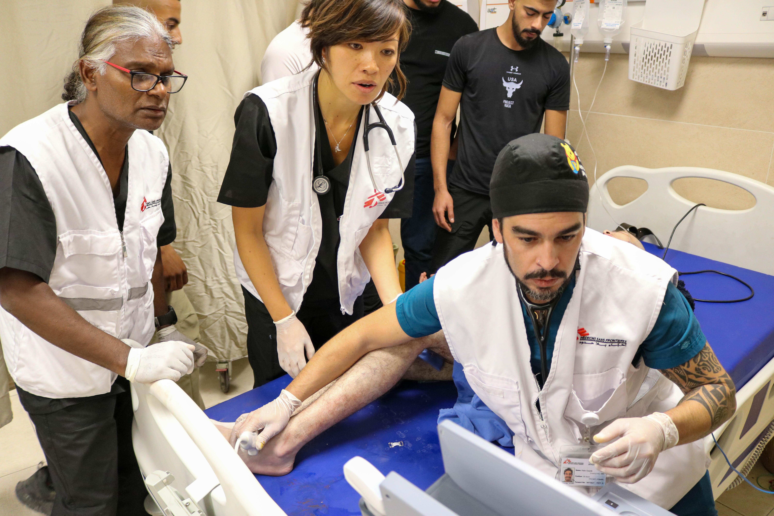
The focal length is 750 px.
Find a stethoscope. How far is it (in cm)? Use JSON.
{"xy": [321, 177], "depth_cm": 176.5}
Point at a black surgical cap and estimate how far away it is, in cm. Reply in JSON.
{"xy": [538, 178], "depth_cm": 134.2}
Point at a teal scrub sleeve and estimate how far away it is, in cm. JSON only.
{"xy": [672, 333], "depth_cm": 143.4}
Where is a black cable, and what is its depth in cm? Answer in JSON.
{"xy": [706, 270], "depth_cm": 243.5}
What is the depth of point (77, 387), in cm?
159.1
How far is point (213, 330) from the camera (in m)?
2.755
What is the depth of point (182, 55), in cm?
245.9
